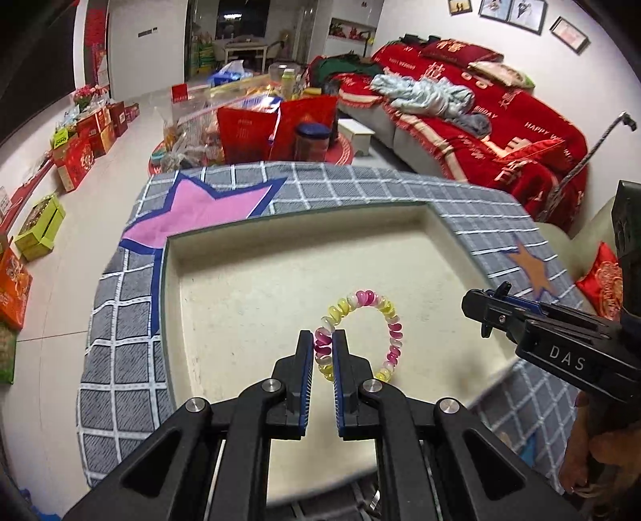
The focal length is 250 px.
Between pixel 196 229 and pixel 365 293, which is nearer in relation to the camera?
pixel 365 293

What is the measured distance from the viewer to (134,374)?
0.14 meters

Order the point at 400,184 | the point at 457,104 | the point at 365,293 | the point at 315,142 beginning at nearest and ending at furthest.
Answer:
the point at 365,293 → the point at 400,184 → the point at 315,142 → the point at 457,104

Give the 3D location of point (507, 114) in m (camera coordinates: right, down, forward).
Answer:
(1.199, -1.043, 1.013)

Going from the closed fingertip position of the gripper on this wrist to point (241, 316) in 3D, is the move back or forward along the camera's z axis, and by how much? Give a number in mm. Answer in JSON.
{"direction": "forward", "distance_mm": 59}

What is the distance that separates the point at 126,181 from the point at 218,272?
1602 mm

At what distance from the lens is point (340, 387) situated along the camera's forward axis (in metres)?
0.08

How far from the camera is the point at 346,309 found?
0.14 m

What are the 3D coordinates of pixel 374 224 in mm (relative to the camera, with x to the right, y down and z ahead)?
(58, -56, 271)

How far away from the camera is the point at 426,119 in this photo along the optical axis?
111.9 cm

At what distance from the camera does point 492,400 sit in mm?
171

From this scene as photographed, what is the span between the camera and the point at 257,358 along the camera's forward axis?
0.562 feet

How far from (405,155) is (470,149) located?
467 mm

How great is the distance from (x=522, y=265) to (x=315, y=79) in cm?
265.2

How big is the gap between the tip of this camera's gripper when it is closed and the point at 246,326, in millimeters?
81

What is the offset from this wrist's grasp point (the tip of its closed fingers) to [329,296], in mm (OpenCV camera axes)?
(5, -16, 82)

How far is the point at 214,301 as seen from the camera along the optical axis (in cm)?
19.2

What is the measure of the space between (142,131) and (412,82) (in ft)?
7.83

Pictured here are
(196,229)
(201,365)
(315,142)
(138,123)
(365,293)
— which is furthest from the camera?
(138,123)

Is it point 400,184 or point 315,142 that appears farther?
point 315,142

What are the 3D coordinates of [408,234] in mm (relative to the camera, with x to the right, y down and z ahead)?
(100, -47, 278)

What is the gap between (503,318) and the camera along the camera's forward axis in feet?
0.41

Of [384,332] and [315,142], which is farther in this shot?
[315,142]

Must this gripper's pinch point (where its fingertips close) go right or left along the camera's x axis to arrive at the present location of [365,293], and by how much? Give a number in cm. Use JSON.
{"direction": "right", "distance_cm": 2.4}

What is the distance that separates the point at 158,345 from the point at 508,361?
333 millimetres

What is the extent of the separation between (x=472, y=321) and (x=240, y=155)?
2.070 feet

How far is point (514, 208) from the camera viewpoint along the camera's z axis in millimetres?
425
